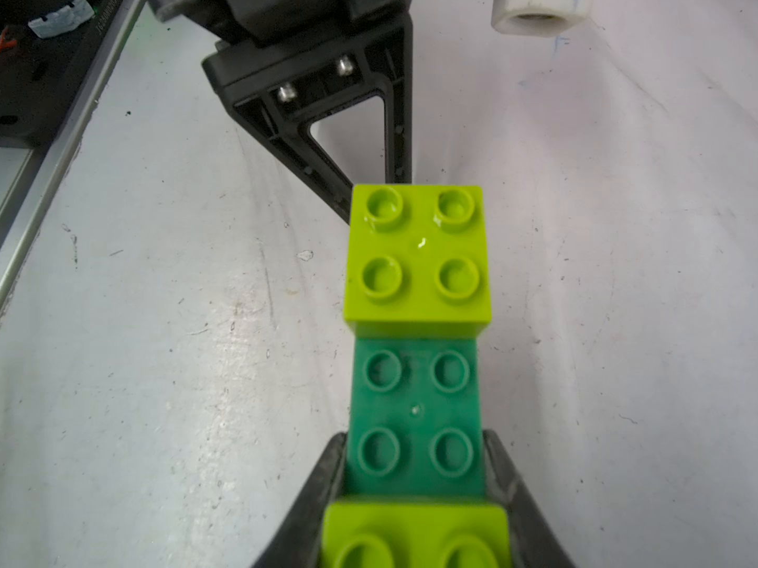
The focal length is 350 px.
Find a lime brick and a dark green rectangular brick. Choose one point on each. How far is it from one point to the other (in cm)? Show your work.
Lime brick: pixel (417, 272), depth ≈ 7.7 cm
Dark green rectangular brick: pixel (417, 409), depth ≈ 7.7 cm
Gap across the image ≈ 2.8 cm
Depth gap = 7.7 − 7.7 = 0.0 cm
Straight-line distance = √(gap across the image² + depth gap²) = √(2.8² + 0.0²) = 2.8 cm
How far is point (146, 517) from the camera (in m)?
0.134
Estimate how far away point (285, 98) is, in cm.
11.3
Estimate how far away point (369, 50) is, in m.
0.112
